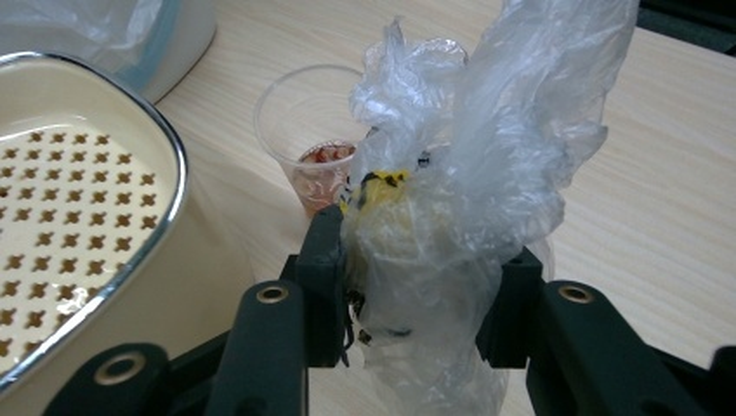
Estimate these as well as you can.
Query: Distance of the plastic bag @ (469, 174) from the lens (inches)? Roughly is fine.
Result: Approx. 3 in
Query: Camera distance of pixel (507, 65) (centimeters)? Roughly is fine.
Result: Approx. 9 cm
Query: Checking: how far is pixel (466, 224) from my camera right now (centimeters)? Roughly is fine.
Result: Approx. 8 cm
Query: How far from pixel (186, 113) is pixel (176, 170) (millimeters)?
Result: Approx. 219 mm
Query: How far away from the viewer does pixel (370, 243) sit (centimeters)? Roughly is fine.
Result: Approx. 8 cm
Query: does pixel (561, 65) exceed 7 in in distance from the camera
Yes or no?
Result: No
